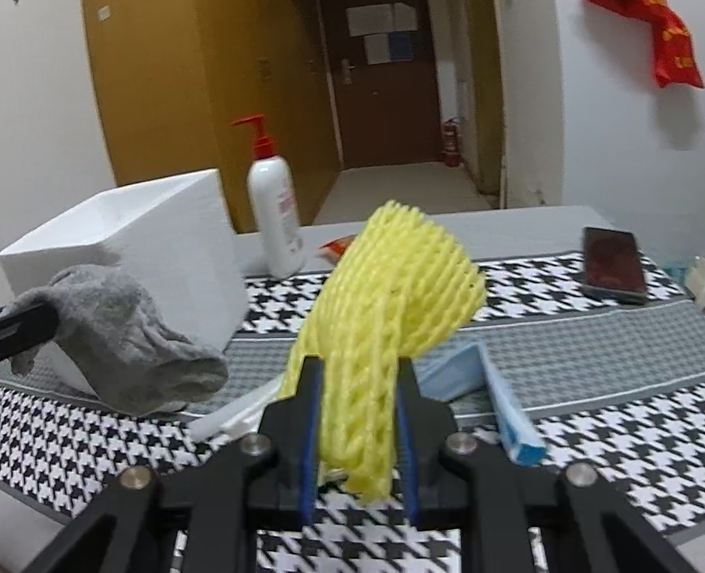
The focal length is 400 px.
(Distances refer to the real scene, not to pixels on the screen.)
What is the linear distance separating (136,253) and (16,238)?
1.272 m

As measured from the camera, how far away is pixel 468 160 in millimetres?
3220

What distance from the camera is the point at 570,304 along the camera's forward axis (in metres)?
0.359

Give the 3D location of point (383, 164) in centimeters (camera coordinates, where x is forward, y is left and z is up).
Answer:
(392.0, -31.7, 123.7)

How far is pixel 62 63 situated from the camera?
1111mm

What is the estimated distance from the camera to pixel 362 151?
3.858 m

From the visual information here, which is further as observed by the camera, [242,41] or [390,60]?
[390,60]

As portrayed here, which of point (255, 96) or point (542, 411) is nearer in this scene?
point (542, 411)

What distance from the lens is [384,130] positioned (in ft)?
12.234

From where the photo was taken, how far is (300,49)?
2.555m

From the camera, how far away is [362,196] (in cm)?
317.6

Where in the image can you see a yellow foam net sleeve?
(388, 292)

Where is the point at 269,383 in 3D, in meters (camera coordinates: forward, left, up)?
(0.312, 0.067, -0.079)

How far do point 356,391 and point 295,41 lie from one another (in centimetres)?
298.1

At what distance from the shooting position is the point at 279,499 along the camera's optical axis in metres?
0.068

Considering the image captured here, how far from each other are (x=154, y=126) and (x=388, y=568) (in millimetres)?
1699

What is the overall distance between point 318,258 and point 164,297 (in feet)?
0.874

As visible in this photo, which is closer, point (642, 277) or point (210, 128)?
point (642, 277)
